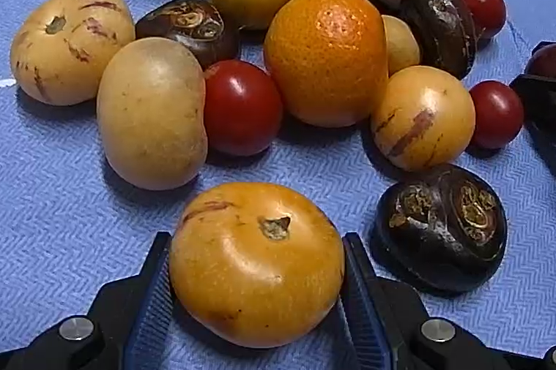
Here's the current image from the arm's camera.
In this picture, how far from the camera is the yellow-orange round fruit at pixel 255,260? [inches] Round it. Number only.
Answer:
4
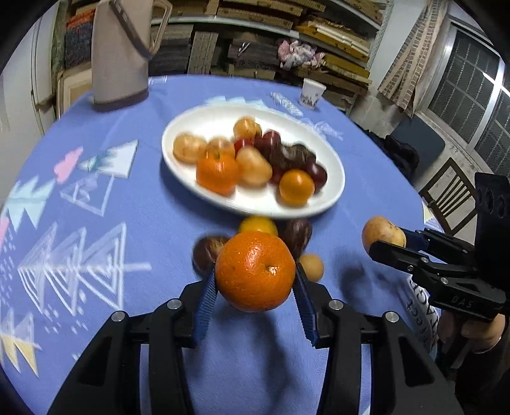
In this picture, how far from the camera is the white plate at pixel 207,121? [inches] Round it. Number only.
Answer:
11
